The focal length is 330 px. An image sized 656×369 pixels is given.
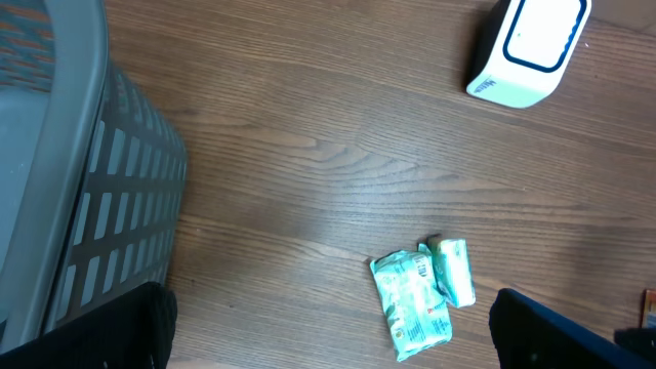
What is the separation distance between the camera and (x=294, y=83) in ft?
1.343

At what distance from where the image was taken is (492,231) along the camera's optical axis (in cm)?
42.8

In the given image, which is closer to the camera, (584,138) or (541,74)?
(541,74)

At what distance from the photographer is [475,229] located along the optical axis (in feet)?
1.395

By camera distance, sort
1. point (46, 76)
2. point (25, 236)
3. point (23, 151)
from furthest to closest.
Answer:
point (23, 151)
point (46, 76)
point (25, 236)

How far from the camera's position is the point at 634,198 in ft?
1.477

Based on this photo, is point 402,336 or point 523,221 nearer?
point 402,336

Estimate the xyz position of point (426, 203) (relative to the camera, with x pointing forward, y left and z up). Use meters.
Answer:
(0.420, -0.122, -0.023)

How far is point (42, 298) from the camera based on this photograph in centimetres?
13.0

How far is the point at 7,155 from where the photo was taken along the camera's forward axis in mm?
359

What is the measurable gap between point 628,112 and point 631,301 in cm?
25.8

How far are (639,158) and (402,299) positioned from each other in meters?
0.387

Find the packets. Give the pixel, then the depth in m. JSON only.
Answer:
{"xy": [416, 305], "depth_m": 0.385}

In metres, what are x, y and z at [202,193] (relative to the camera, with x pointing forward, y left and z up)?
(0.393, 0.151, -0.009)

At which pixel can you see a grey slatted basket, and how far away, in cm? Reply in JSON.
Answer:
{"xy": [71, 154], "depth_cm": 13.4}

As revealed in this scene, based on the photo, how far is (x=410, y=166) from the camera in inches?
16.52

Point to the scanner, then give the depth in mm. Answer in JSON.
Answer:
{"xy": [528, 46], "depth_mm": 365}

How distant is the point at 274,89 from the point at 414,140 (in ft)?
0.610

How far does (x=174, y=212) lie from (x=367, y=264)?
22.9cm

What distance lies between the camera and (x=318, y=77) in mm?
412
